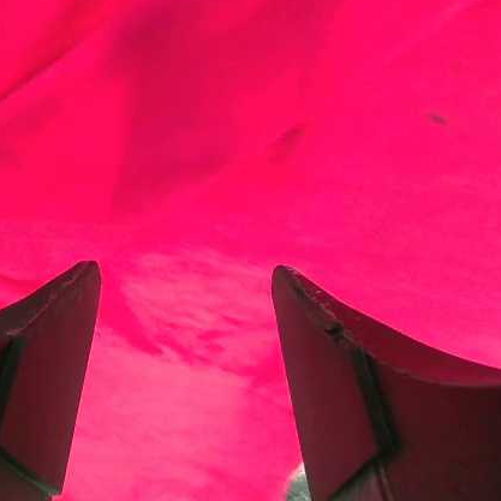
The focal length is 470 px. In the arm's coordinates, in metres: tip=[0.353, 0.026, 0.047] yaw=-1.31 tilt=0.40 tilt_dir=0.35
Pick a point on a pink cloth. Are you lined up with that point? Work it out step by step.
Pink cloth: pixel (196, 107)
Where the gripper would land: (189, 231)
Gap right in the image: about 0.001 m
Gap up in the image: about 0.048 m
Image right, in the arm's axes = (cos(yaw), sin(yaw)) = (cos(-1.31), sin(-1.31)) = (0.258, -0.966)
Image up, in the arm's axes = (-sin(yaw), cos(yaw)) = (0.966, 0.258)
Move = gap right * image right + gap up * image up = 0.001 * (0.258, -0.966) + 0.048 * (0.966, 0.258) = (0.047, 0.011) m
New position = tip + move = (0.353, 0.026) + (0.047, 0.011) = (0.400, 0.037) m
Distance to move = sqrt(0.047^2 + 0.011^2) = 0.048 m
Lined up (within 0.02 m)? 0.048 >= 0.02, so no
